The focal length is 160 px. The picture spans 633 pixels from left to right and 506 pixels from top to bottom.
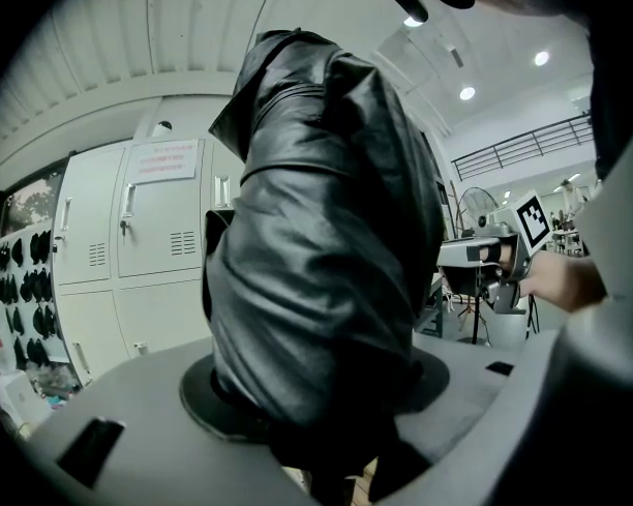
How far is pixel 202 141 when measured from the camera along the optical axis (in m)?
0.378

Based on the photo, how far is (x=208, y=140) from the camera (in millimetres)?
389

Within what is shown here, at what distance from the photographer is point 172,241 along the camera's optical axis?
33.6 cm

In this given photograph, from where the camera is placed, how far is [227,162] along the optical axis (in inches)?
16.49

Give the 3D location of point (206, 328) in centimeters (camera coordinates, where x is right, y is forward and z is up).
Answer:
(-30.5, 35.8, -21.1)

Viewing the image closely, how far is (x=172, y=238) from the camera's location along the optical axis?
0.336 metres

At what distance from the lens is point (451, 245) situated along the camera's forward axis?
0.153 m

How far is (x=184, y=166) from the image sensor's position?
35.3cm

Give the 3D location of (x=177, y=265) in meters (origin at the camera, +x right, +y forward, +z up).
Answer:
(-0.374, 0.339, -0.035)

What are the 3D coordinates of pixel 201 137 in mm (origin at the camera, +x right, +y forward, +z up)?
(-385, 376, 385)

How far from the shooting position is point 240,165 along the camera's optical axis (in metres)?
0.441

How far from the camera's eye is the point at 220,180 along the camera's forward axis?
0.409 metres
